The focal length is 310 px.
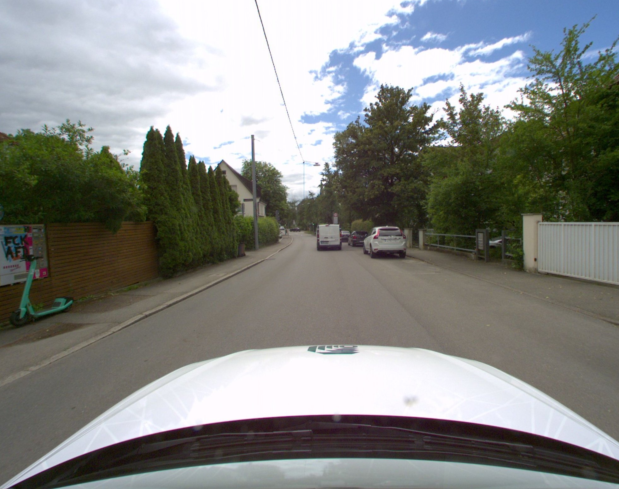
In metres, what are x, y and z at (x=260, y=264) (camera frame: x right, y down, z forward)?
(-2.40, 0.97, 15.57)

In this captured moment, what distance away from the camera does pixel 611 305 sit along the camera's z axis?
208 inches

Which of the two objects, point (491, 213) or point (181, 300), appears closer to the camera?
point (181, 300)

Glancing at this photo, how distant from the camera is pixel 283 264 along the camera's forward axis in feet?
48.6

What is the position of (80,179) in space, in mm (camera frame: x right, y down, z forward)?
(-4581, -1312, 6414)

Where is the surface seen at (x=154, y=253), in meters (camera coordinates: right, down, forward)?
(-5.04, 0.29, 10.39)

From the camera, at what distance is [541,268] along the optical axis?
29.8 feet

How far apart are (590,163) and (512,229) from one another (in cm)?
306

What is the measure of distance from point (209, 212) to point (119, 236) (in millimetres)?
5628

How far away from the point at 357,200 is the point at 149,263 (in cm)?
2046

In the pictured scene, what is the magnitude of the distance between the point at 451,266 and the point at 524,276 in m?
2.89

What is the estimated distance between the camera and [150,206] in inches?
402

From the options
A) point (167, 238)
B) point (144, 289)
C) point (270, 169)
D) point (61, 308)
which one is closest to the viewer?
point (61, 308)

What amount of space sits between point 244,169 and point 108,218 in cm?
5678

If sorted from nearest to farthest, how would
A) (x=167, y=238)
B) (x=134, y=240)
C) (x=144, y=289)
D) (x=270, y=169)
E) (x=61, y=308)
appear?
(x=61, y=308) → (x=144, y=289) → (x=134, y=240) → (x=167, y=238) → (x=270, y=169)

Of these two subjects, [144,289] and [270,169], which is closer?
[144,289]

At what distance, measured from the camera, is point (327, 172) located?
50.3 metres

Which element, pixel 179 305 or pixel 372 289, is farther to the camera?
pixel 372 289

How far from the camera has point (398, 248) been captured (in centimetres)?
1535

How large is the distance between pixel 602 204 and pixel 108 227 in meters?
15.2

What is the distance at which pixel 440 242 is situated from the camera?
1866 centimetres

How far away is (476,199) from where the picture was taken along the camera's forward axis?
13.2m

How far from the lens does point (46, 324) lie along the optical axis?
18.7ft
